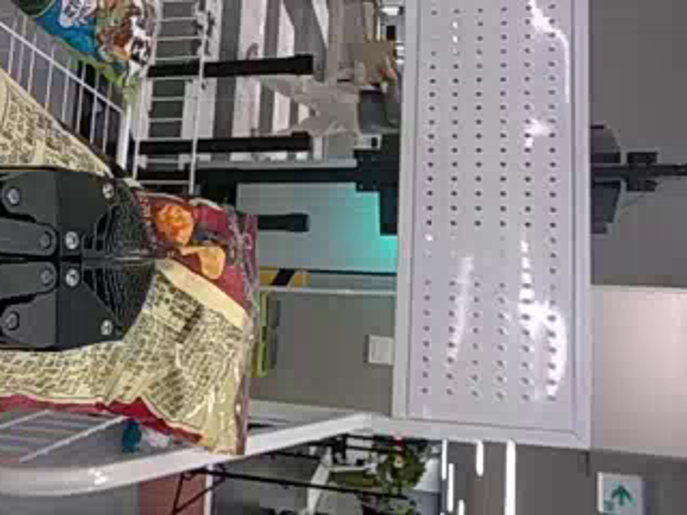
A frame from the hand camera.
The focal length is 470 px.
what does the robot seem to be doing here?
it seems to be picking up or placing a snack bag at a wire basket.
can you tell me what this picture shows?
a sideways view of a black gripper at a cream and red packet near a white wire basket, with a white perforated metal panel and an indoor space behind.
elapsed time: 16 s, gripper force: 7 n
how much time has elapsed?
16 seconds have elapsed.
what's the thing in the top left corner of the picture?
it's a colorful plastic packet, mostly blue and green, by the wire basket.
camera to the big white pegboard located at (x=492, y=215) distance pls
52 cm.
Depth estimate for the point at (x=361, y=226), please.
223 cm.
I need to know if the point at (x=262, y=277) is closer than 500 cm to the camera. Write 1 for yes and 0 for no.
1
